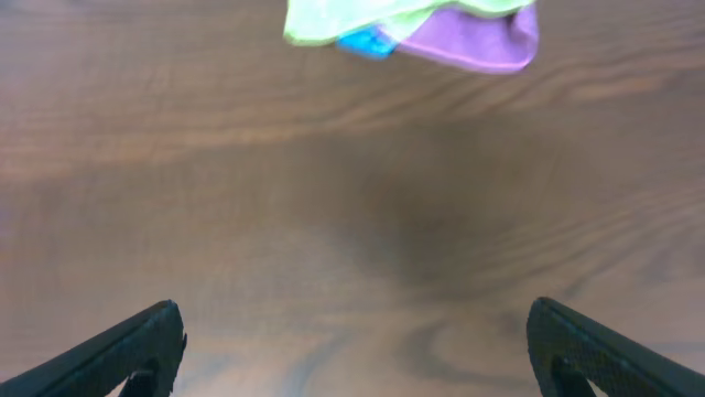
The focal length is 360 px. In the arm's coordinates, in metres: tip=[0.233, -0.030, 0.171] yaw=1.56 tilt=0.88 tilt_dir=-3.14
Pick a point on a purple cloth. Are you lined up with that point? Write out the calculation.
Purple cloth: pixel (490, 45)
Spot straight below the gripper: (355, 355)
Gap right in the image ≈ 0.139 m
Gap up in the image ≈ 0.289 m
Image right, in the arm's axes = (cos(yaw), sin(yaw)) = (cos(1.56), sin(1.56)) = (0.011, 1.000)
Image up, in the arm's axes = (-sin(yaw), cos(yaw)) = (-1.000, 0.011)
Move = gap right · image right + gap up · image up = 0.139 · (0.011, 1.000) + 0.289 · (-1.000, 0.011) = (-0.287, 0.142) m
Goal = tip + move = (0.233, -0.030) + (-0.287, 0.142) = (-0.054, 0.112) m
Length of the move = √((-0.287)² + 0.142²) = 0.320 m
Lined up (within 0.02 m)? 0.320 ≥ 0.02, so no
